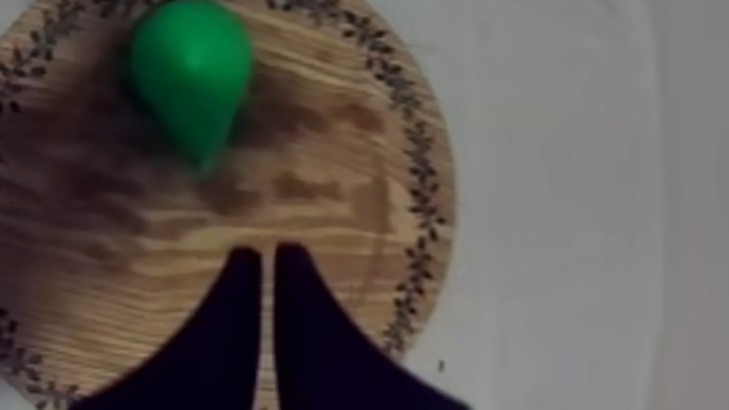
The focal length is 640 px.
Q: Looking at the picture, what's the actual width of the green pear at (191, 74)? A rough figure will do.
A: I'd estimate 6 centimeters.
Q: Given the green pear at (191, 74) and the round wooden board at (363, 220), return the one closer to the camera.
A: The green pear is nearer.
